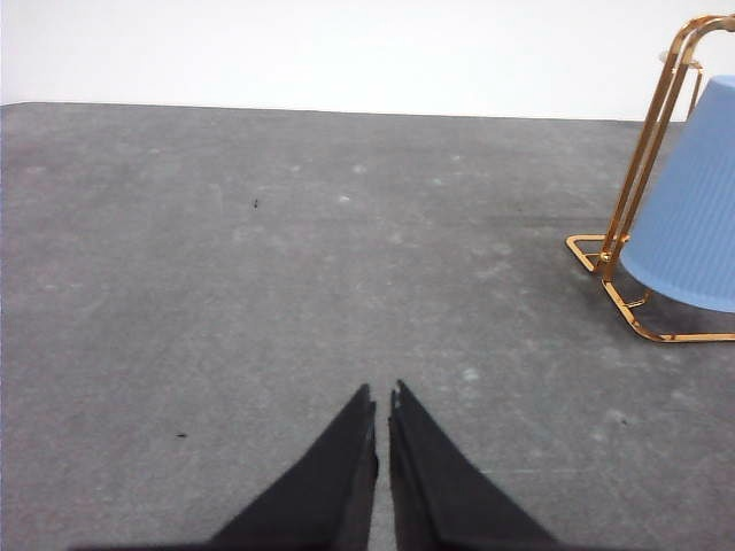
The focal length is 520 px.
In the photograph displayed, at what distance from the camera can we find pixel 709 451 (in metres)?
0.258

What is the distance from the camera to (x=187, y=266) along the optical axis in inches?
14.62

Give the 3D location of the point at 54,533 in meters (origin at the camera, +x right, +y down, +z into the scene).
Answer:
(-0.130, 0.103, 0.207)

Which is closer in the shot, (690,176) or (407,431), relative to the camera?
(407,431)

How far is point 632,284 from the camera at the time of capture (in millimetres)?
381

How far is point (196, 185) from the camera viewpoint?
0.486 meters

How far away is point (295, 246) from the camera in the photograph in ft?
1.327

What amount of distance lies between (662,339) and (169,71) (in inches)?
24.86

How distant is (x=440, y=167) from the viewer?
0.557m

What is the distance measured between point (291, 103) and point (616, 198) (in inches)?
16.63

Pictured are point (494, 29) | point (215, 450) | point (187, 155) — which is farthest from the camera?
point (494, 29)

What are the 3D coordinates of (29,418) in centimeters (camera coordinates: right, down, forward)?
(-17.1, 7.0, 25.4)

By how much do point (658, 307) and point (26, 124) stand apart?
2.204 ft

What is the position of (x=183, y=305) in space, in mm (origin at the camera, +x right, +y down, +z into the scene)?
(-127, 20, 334)

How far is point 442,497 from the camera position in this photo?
0.257ft

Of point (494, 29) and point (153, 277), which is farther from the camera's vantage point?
point (494, 29)

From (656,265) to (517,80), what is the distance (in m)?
0.471

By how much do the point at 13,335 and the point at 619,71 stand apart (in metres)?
0.725

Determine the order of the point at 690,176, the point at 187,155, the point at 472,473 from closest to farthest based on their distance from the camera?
the point at 472,473
the point at 690,176
the point at 187,155

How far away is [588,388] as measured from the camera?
0.953 ft

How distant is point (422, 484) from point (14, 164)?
1.878 feet

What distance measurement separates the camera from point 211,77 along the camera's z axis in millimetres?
671
